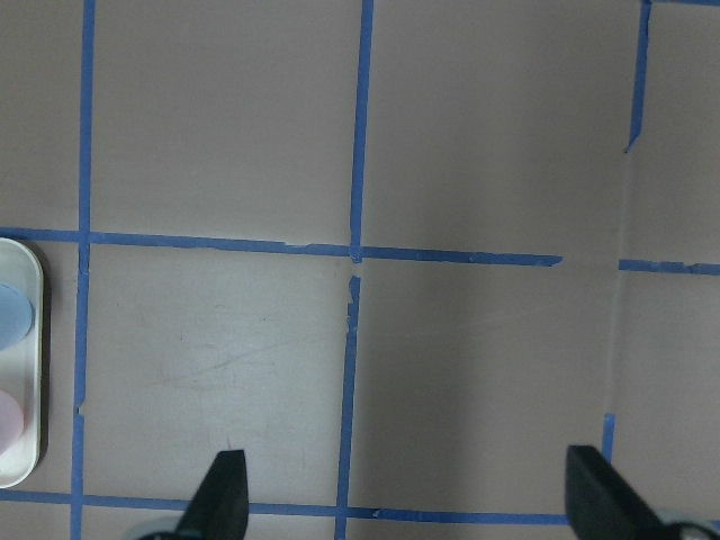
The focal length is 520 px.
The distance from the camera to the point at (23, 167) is 18 inches.
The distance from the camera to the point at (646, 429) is 19 inches.
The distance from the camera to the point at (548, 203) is 18 inches.
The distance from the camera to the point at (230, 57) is 18 inches.
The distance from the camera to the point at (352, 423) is 19 inches.
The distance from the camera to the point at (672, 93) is 18 inches.
